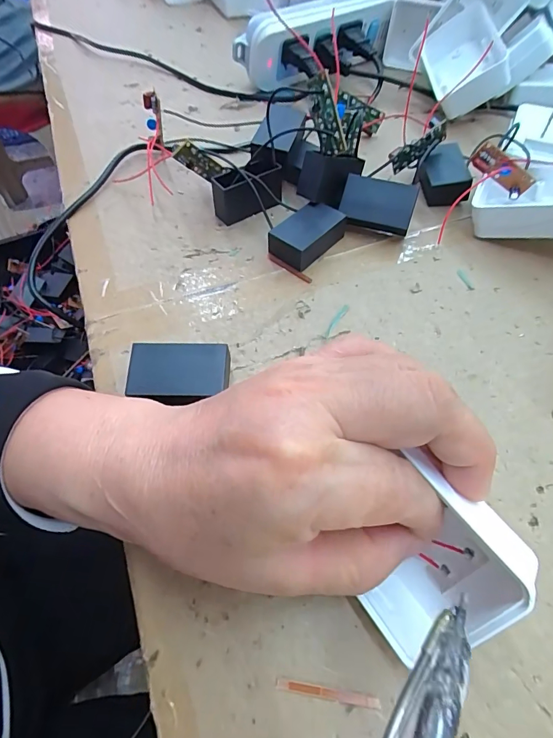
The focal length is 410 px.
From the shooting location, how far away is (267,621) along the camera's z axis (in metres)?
0.158

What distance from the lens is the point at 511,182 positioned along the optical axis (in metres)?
0.284

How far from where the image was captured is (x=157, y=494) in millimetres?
127

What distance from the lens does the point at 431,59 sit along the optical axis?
396 mm

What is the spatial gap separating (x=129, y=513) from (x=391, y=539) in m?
0.088

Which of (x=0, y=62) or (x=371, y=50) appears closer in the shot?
(x=371, y=50)

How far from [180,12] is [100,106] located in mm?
240

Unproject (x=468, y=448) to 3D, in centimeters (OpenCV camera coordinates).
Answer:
(5.8, 2.4, 12.3)

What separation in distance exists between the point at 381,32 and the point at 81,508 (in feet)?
1.703

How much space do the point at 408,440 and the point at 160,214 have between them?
25.5 centimetres

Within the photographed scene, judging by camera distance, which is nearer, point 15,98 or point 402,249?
point 402,249

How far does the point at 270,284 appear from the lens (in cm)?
26.0

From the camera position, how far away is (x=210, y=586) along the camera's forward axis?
0.543ft

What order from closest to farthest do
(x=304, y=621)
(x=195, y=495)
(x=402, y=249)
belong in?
(x=195, y=495)
(x=304, y=621)
(x=402, y=249)

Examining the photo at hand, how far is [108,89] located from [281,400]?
454 millimetres

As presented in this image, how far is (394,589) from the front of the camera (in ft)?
0.512

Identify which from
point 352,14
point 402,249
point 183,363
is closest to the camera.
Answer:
point 183,363

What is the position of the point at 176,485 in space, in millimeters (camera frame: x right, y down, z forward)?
(-30, 35, 123)

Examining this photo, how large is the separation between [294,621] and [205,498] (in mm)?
80

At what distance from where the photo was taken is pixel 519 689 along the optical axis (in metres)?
0.147

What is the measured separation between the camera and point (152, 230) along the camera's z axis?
0.289 m

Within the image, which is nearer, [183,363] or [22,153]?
[183,363]

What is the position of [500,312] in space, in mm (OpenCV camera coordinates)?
(134, -34, 245)
